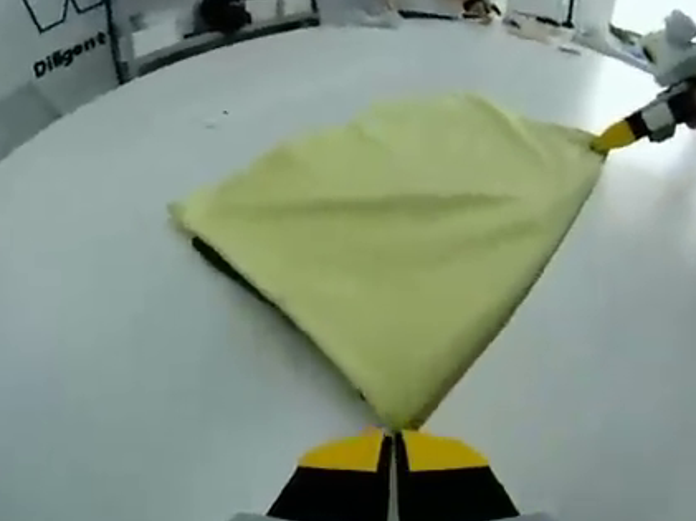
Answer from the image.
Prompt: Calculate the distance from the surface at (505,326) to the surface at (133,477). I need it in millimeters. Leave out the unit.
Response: 191

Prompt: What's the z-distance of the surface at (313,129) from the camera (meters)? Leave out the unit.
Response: 0.326

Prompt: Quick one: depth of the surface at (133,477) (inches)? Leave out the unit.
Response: 4.4

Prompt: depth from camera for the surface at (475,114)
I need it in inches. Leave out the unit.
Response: 12.9

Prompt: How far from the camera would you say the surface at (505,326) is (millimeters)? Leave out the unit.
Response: 157

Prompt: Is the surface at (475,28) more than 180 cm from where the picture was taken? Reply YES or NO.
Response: NO

